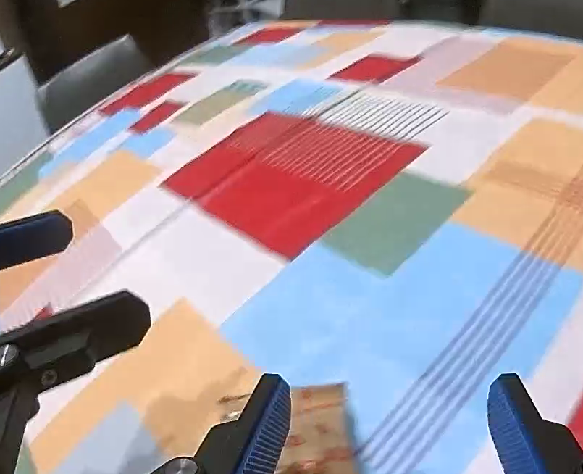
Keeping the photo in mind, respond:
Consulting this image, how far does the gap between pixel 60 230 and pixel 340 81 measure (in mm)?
485

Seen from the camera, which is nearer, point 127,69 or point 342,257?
point 342,257

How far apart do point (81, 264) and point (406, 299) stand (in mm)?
346

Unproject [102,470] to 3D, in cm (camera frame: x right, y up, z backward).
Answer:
(-13.2, -14.6, -24.6)

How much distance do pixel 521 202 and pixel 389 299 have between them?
0.130 metres

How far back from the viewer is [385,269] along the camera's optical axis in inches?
11.67

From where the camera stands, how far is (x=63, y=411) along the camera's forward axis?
29.6 centimetres

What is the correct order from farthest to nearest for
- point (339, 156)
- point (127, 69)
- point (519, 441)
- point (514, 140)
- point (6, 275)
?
1. point (127, 69)
2. point (6, 275)
3. point (339, 156)
4. point (514, 140)
5. point (519, 441)

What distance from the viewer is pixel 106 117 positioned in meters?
0.880

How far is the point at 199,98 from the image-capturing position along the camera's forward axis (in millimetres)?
721

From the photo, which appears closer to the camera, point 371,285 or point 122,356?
point 371,285

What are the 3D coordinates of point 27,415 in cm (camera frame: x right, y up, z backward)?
(-7.1, -4.3, -9.5)

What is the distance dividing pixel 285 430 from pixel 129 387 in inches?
8.65

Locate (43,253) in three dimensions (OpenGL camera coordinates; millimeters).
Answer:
(-112, -5, -178)

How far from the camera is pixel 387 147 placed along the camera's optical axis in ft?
1.357

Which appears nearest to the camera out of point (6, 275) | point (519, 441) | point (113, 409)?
point (519, 441)

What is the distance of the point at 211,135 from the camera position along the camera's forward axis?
57.2cm

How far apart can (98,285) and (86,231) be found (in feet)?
0.411

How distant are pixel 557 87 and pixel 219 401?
1.530ft

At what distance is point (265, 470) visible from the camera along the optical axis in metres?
0.095

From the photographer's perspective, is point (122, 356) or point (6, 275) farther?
point (6, 275)

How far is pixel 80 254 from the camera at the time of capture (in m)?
0.459

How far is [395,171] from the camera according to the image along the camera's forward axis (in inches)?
14.96
